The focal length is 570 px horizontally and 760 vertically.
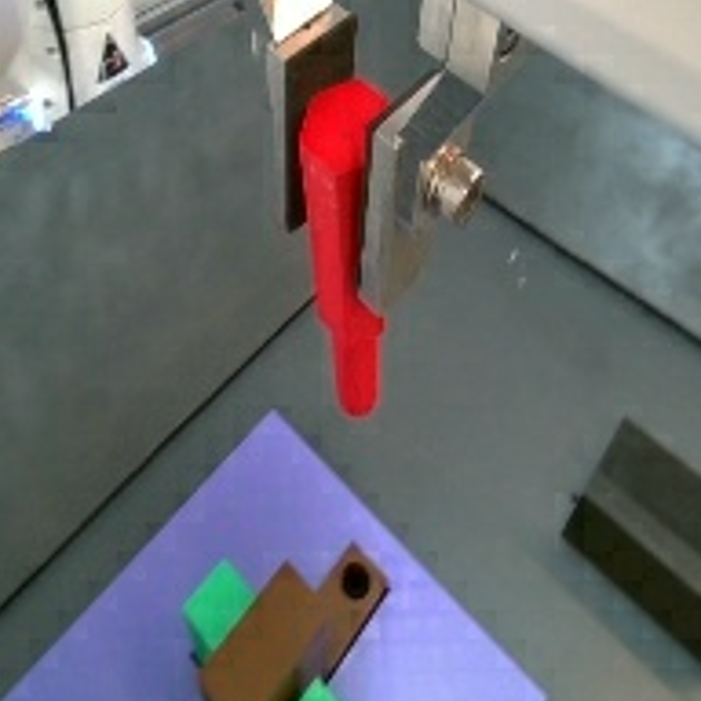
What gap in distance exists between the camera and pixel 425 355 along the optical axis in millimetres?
542

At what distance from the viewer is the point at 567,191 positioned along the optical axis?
628 millimetres

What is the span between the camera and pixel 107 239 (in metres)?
0.440

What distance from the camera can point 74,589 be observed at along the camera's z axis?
1.329 ft

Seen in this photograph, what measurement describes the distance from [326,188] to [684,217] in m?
0.561

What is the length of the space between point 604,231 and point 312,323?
12.37 inches

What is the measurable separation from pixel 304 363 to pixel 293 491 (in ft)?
0.478

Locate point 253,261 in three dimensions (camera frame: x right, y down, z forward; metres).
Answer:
(-0.089, -0.062, 0.522)

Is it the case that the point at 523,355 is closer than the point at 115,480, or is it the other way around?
the point at 115,480

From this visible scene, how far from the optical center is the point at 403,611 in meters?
0.361

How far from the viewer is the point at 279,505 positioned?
0.392 metres

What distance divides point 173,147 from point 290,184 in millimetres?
369

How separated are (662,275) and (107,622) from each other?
0.551 metres

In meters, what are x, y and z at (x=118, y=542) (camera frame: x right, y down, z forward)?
(-0.178, 0.111, 0.427)

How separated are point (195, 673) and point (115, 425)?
17.7 cm

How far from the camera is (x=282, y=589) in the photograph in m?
0.279

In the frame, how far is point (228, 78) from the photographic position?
508 millimetres

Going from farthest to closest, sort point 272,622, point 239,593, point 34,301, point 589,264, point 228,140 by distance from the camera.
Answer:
point 589,264 > point 228,140 > point 34,301 > point 239,593 > point 272,622

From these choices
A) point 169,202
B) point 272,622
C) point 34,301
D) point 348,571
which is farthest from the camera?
point 169,202

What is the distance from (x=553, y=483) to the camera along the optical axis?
0.481m

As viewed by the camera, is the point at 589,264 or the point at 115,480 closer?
the point at 115,480

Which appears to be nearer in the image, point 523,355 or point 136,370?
point 136,370

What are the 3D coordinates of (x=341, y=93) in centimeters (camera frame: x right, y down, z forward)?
(-0.2, -4.6, 13.7)
